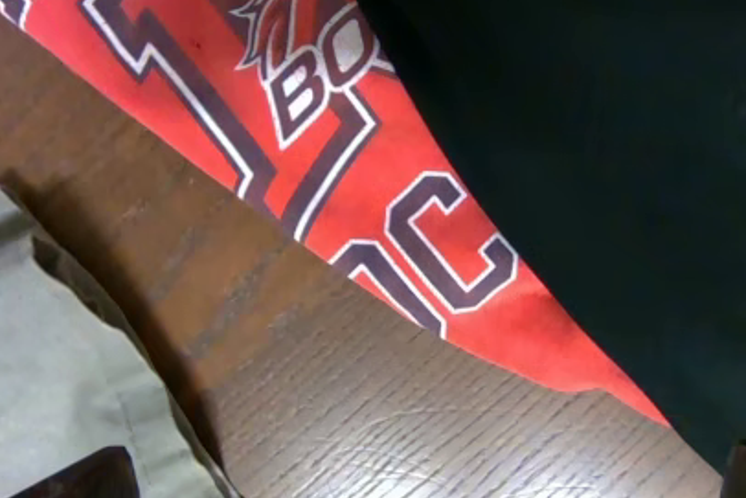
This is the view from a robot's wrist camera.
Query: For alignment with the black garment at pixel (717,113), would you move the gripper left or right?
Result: right
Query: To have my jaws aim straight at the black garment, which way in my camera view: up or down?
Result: up
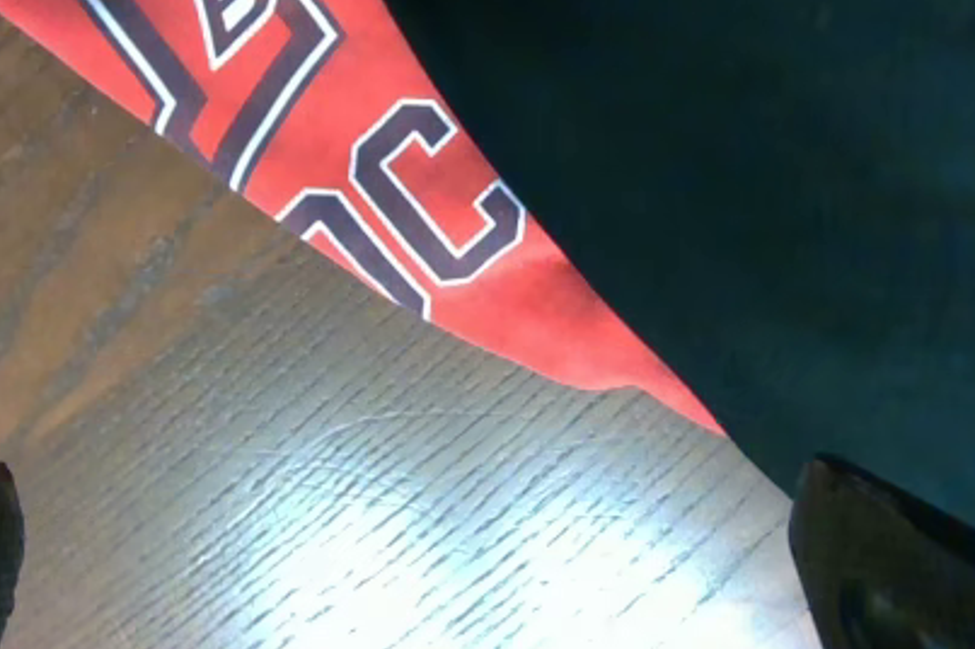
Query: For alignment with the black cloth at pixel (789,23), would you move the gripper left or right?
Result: right
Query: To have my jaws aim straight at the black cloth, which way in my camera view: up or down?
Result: up
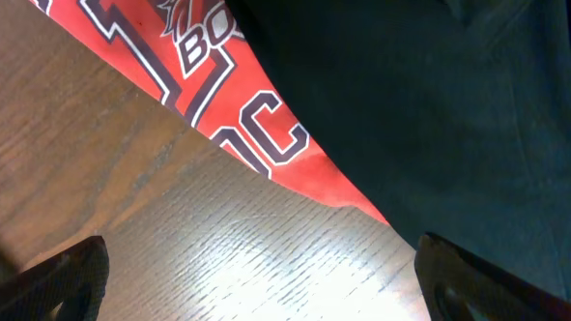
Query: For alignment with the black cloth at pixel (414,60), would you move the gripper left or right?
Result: right
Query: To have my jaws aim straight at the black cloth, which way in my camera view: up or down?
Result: up
